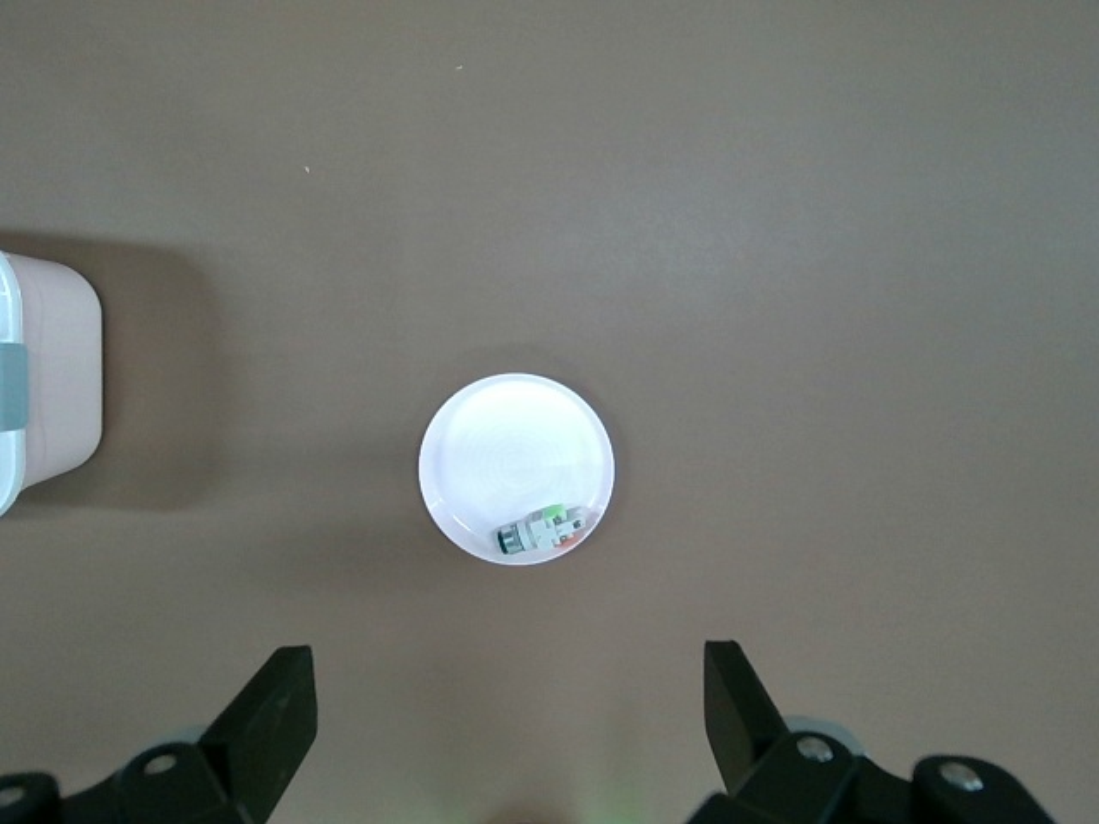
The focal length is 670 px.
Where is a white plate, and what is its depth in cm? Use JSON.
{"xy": [517, 445], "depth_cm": 63.8}
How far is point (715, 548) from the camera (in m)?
0.652
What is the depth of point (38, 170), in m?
0.612
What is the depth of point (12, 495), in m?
0.504
